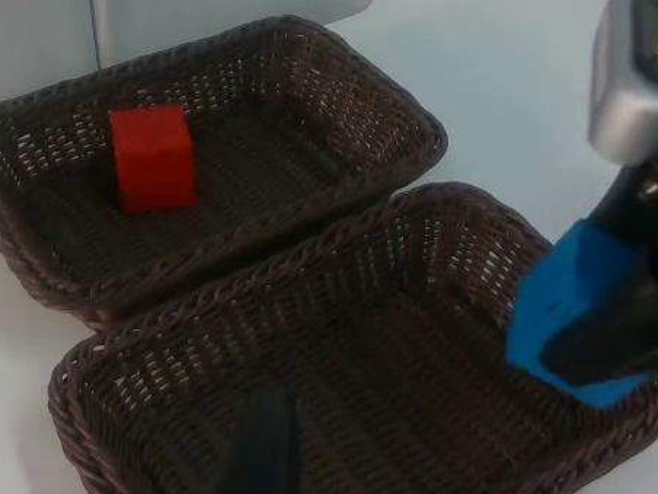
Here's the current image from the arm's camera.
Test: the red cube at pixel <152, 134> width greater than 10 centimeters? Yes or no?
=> No.
